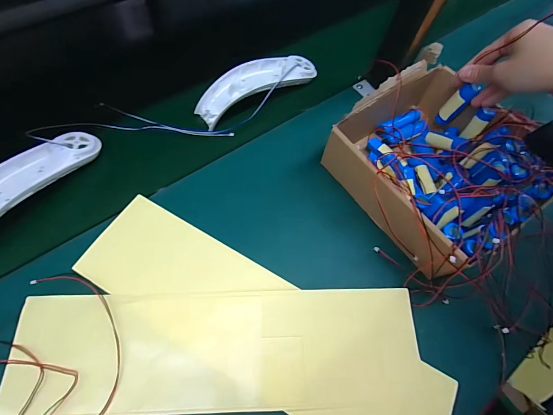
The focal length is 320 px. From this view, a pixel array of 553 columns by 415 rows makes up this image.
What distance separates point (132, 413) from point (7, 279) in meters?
0.191

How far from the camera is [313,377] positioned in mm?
319

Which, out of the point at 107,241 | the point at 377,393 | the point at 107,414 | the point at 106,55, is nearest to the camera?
the point at 107,414

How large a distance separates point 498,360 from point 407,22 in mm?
403

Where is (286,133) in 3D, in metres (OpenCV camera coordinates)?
(0.012, -0.099, 0.436)

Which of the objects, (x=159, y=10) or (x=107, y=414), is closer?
(x=107, y=414)

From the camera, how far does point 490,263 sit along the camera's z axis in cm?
31.5

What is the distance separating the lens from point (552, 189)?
368mm

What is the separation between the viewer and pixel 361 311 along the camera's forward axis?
1.155 feet

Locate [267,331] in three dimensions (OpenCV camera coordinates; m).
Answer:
(-0.011, 0.129, 0.335)

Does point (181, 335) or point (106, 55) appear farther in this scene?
point (106, 55)

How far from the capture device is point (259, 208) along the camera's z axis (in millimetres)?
399

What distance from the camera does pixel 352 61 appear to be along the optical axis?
0.698 metres

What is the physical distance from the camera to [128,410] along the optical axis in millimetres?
292

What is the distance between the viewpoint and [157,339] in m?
0.322

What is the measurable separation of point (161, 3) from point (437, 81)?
119.2 centimetres

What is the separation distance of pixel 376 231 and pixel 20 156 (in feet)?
1.425

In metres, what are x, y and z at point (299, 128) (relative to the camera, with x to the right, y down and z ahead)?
(0.030, -0.106, 0.437)

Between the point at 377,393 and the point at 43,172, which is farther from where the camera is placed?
the point at 43,172

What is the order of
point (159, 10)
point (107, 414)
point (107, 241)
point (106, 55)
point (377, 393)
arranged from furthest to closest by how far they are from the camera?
point (106, 55)
point (159, 10)
point (107, 241)
point (377, 393)
point (107, 414)

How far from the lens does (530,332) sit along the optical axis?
0.354 meters

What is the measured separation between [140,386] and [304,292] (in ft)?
0.606

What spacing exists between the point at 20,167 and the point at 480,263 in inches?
20.04
